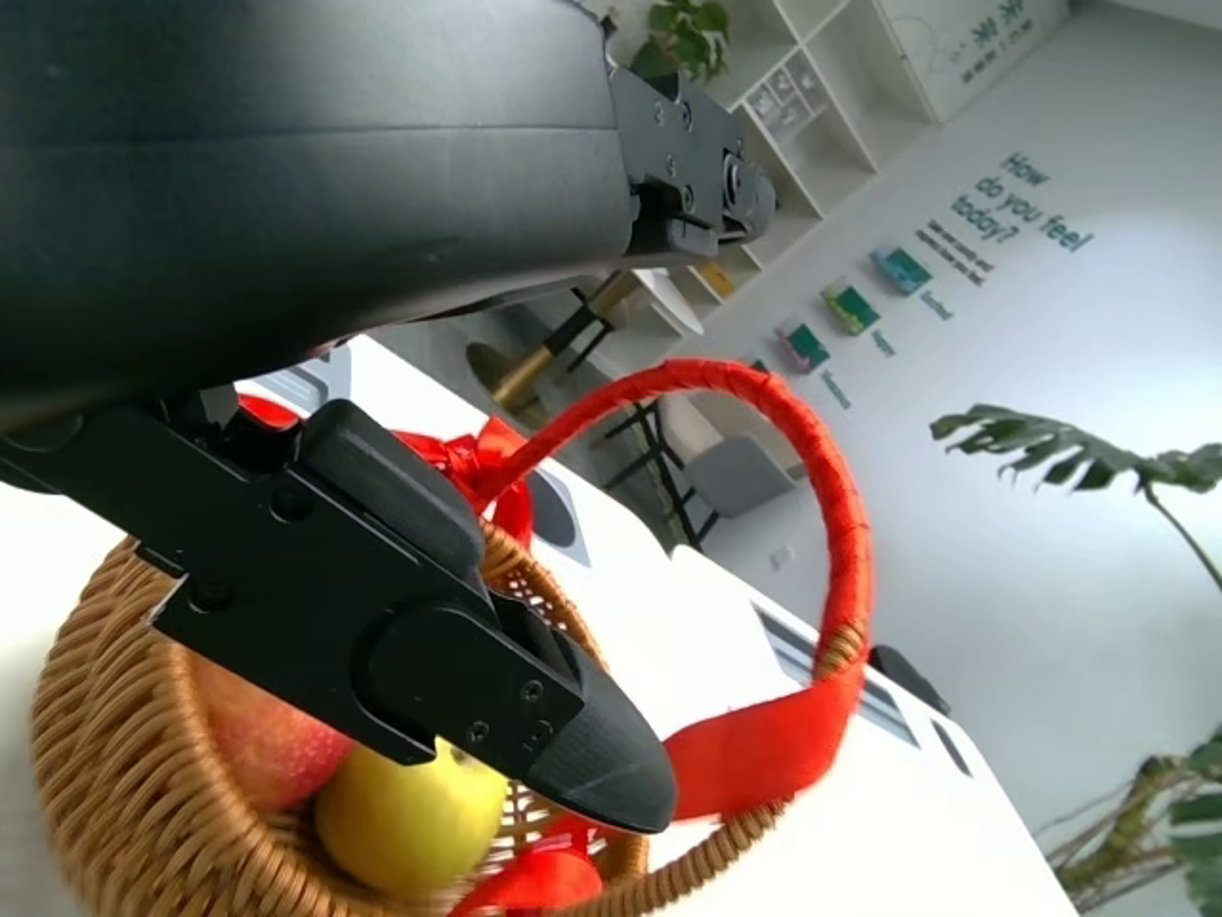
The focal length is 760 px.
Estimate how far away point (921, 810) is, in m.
0.80
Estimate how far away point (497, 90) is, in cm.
7.4
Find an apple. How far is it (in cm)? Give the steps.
Location: (405, 830)
Edge pixels: (338, 774), (482, 857)
Apparent span = √((482 - 338)² + (857 - 774)²) = 166 px
Real span ≈ 5.0 cm
Distance from the camera = focal length × real span / apparent span = 760 × 5.0 / 166 = 22.9 cm
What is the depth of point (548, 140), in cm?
8.0
